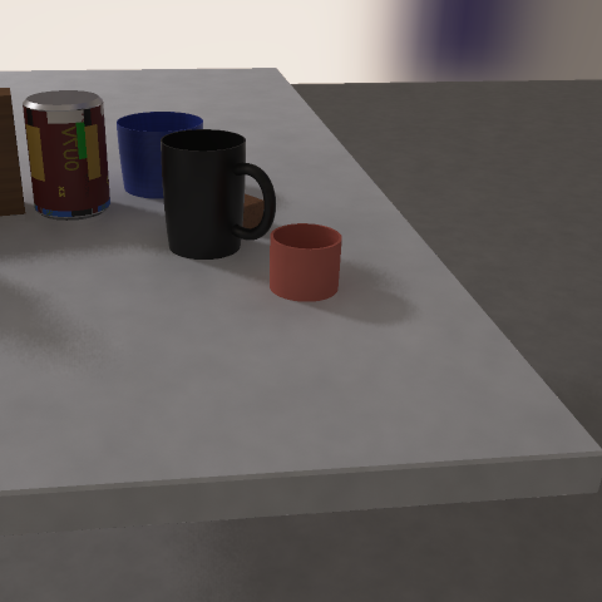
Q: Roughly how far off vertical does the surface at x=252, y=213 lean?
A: 0 degrees
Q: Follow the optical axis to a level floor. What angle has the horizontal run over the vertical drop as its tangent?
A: 64 degrees
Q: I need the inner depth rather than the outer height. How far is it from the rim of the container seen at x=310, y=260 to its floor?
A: 1.6 inches
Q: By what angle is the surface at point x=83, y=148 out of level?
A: 90 degrees
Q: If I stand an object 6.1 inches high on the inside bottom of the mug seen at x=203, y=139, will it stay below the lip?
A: no
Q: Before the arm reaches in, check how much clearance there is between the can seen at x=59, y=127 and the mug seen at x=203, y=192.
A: 3.7 inches
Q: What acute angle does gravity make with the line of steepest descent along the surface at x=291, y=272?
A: 1 degree
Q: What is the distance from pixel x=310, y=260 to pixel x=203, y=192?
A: 4.5 inches
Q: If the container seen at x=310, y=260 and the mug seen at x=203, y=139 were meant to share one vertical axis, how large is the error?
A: 4.6 inches
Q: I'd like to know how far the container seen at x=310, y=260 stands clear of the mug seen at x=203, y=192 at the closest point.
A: 0.7 inches
